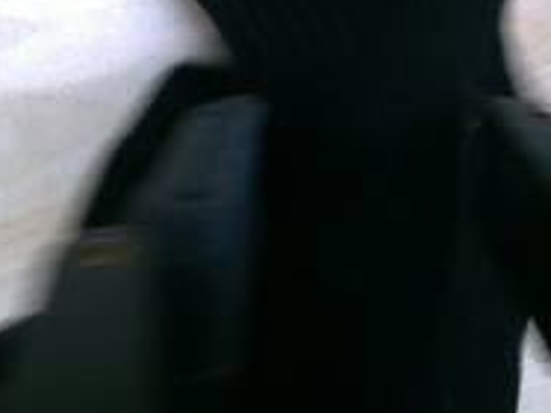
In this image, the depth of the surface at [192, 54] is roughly 13.6 cm.
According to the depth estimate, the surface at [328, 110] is 11.4 cm from the camera.
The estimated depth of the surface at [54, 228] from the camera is 13.5 cm.
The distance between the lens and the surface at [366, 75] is 11.4 cm.
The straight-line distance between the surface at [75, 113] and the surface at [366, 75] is 6.2 cm.
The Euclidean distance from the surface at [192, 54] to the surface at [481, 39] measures 6.1 cm.
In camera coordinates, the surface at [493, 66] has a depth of 13.1 cm.
